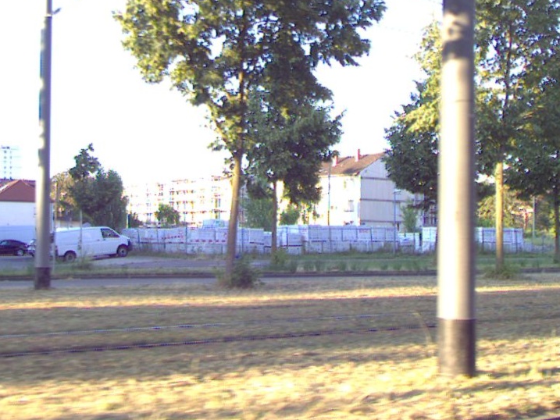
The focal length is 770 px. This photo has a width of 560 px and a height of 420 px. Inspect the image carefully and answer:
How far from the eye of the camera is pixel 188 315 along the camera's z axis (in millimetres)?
11797

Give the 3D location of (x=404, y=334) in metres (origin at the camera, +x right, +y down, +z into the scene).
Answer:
(1.64, 1.60, 10.49)

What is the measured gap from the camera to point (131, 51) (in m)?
17.7

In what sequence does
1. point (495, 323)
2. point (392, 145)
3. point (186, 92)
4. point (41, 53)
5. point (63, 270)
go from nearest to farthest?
1. point (495, 323)
2. point (41, 53)
3. point (186, 92)
4. point (63, 270)
5. point (392, 145)

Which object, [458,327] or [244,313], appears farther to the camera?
[244,313]

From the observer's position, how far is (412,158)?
39.3 m

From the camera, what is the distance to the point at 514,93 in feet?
83.5

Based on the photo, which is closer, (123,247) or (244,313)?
(244,313)

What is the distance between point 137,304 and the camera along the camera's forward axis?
1316 cm

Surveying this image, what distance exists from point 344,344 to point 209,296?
655cm

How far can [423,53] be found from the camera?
85.7 feet

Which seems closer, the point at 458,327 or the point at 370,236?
the point at 458,327

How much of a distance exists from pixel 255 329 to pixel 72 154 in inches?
829

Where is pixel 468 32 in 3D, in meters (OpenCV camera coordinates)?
(1.65, -1.52, 7.03)

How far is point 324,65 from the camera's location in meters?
19.3

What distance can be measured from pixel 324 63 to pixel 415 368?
12.8 metres

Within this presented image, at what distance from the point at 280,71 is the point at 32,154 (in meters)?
7.73

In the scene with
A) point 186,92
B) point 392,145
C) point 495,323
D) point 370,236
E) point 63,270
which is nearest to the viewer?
point 495,323

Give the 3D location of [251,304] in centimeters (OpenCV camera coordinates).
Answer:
(-53, 164, 1387)

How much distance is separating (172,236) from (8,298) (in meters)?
35.2

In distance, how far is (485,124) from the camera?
2478 centimetres

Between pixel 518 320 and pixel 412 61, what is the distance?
15787mm

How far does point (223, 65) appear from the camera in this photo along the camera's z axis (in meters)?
17.6
